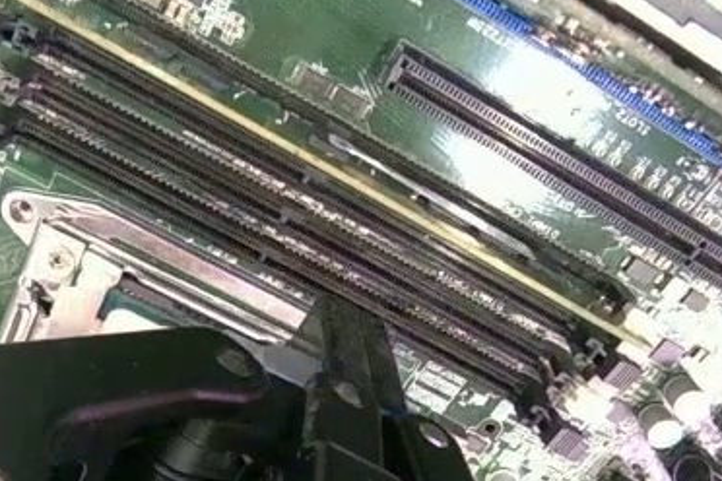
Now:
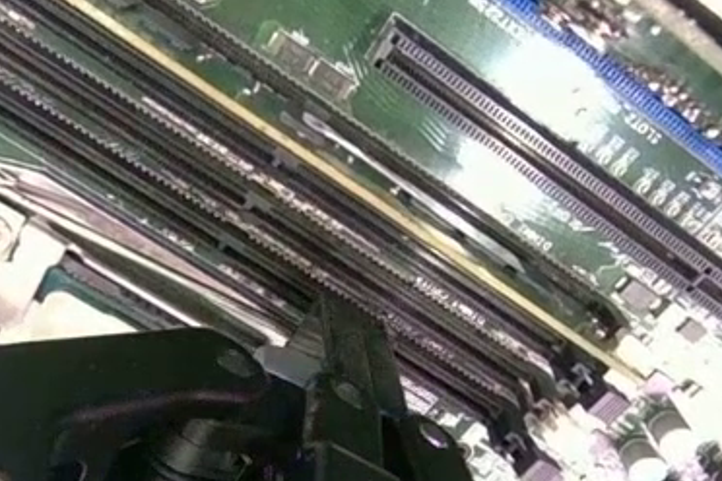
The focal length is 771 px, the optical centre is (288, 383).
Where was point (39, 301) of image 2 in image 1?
[101, 319]
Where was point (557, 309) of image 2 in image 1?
[568, 290]
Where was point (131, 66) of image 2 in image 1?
[172, 106]
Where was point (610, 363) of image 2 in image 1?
[621, 336]
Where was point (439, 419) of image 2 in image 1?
[466, 402]
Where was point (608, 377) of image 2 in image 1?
[620, 348]
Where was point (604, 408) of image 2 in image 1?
[618, 376]
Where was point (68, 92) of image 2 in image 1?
[118, 131]
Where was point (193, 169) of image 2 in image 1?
[231, 191]
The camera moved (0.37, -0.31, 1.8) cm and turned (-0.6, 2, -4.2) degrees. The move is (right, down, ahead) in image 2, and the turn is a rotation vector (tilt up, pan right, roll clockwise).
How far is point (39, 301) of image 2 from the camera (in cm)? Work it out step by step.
In image 1: (101, 319)
Lens distortion: small
Corrected for the turn = (101, 319) rotated by (0.6, -2, 4.2) degrees = (78, 296)
Parallax in x = 78 - 39 = 39 px
Pixels from centre = 78 - 288 = -210 px
Depth = (focal length * move right - pixels from centre * move ahead) / parallax = (771 * 0.37 - (-210) * 1.8) / 39 = (285.27 - (-378)) / 39 = 663.27 / 39 = 17.0 cm
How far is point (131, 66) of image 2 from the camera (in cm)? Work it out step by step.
In image 1: (172, 106)
Lens distortion: small
Corrected for the turn = (172, 106) rotated by (0.6, -2, 4.2) degrees = (165, 86)
Parallax in x = 165 - 131 = 34 px
Pixels from centre = 165 - 288 = -123 px
Depth = (focal length * move right - pixels from centre * move ahead) / parallax = (771 * 0.37 - (-123) * 1.8) / 34 = (285.27 - (-221.4)) / 34 = 506.67 / 34 = 14.9 cm
